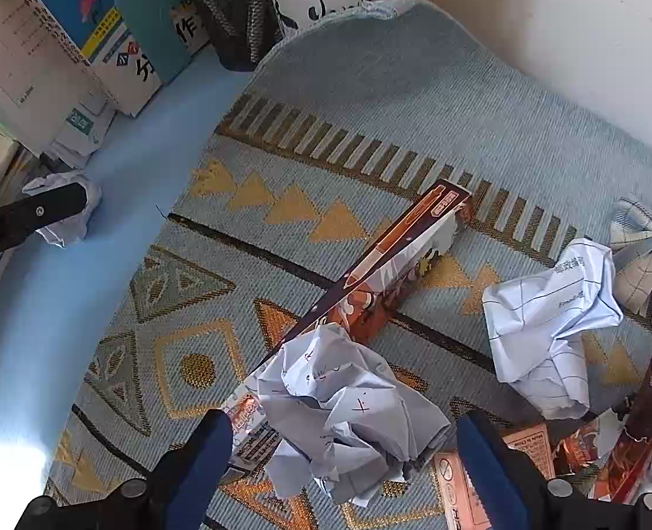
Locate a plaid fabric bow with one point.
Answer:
[651, 251]

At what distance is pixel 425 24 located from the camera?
18.3cm

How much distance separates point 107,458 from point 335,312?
13.6 cm

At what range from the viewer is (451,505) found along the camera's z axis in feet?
0.322

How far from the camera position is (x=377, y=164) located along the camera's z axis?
6.32 inches

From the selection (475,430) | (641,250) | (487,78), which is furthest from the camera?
(487,78)

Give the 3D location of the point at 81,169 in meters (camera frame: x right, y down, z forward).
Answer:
(-0.178, -0.076, 0.211)

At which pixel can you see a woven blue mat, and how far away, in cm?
(395, 111), 17.0 cm

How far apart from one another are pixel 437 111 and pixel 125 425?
219 millimetres

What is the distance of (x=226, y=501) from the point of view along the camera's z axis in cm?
12.0

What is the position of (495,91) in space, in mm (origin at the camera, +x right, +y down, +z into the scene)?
(92, -99, 166)

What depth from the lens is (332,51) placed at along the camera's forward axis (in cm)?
18.0

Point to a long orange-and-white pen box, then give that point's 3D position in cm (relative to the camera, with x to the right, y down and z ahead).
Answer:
(395,268), at (2.6, 0.1, 13.3)

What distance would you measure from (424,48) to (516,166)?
97 mm

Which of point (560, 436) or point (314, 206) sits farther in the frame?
point (314, 206)

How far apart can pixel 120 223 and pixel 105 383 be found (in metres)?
0.090

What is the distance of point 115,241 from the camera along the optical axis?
6.96 inches

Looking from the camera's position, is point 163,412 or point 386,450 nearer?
point 386,450

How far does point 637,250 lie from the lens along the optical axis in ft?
0.403

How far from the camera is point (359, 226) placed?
151 mm

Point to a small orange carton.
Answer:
(476, 507)
